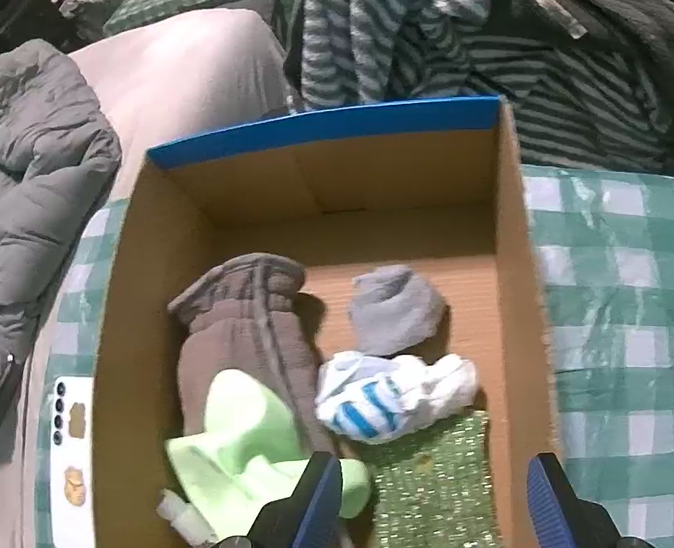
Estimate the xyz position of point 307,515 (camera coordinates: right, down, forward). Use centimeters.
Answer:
(-0.8, 5.1, 8.6)

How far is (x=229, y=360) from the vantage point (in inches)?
10.06

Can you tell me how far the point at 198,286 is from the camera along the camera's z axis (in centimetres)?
26.5

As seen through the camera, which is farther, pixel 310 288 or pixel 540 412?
pixel 310 288

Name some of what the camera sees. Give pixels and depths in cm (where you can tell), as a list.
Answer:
- white phone [72, 460]: 31.9 cm
- sparkly green cloth [438, 504]: 23.1 cm
- cardboard box [514, 264]
- brown mitten [246, 329]: 26.4 cm
- grey sock [395, 311]: 25.4 cm
- light green cloth [239, 446]: 22.5 cm

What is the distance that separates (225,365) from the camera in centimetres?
25.4

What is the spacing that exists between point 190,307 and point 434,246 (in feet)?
0.555

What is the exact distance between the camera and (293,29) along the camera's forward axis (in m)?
0.408

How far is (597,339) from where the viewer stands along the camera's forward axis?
0.256 meters

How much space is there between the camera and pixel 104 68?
1.039m

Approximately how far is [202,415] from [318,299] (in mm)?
115

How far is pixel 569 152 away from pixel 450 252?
0.303 m

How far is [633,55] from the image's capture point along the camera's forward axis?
34.9 centimetres

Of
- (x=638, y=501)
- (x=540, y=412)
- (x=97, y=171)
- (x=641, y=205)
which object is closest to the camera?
(x=540, y=412)

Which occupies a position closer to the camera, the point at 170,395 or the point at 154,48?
the point at 170,395

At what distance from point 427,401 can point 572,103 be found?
0.419 m

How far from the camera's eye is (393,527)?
0.228m

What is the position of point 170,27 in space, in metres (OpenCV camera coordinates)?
(-0.488, -0.683, 1.034)
